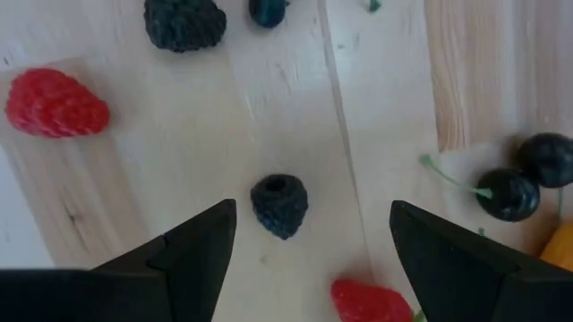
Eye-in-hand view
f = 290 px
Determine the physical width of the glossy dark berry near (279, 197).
~2.3 cm
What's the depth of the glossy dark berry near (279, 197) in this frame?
~11.1 cm
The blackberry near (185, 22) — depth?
~9.4 cm
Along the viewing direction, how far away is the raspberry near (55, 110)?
~9.2 cm
